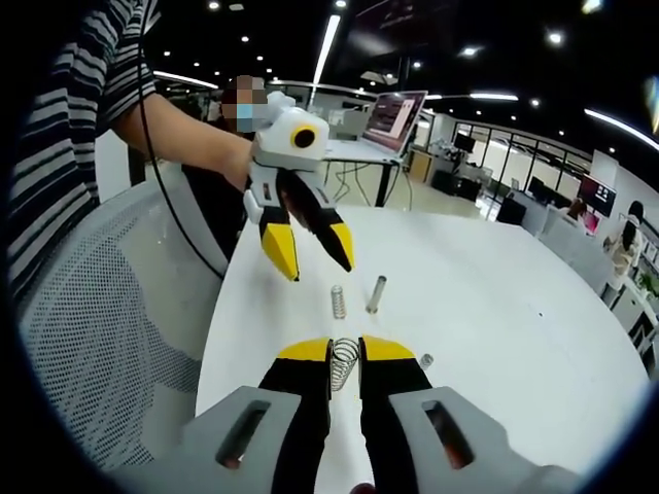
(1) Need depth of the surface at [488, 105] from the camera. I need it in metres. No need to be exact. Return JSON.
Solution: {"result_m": 3.7}
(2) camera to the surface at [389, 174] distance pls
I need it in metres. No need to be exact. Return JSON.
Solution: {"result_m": 0.8}
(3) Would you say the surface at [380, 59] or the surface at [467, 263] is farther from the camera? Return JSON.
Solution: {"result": "surface at [380, 59]"}
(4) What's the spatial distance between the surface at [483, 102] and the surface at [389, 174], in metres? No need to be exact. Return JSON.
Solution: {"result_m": 5.6}
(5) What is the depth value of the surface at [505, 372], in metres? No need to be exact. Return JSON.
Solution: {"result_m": 0.2}
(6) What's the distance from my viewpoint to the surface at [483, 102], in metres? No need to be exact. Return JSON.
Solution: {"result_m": 3.7}
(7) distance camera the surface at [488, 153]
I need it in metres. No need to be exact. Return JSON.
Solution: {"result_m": 4.3}
